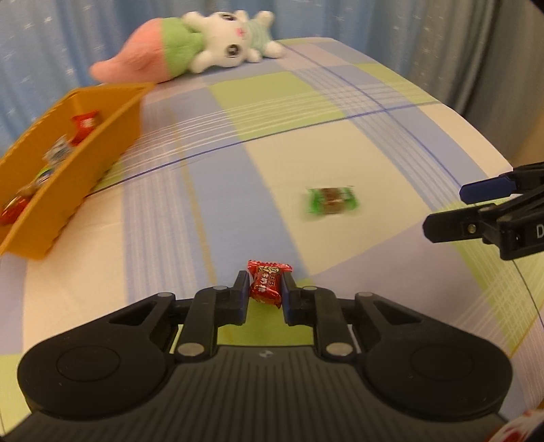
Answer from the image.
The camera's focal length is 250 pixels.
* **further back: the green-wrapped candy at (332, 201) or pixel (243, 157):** Pixel (243, 157)
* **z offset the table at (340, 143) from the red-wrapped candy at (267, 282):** 12.5 centimeters
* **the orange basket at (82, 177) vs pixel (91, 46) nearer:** The orange basket at (82, 177)
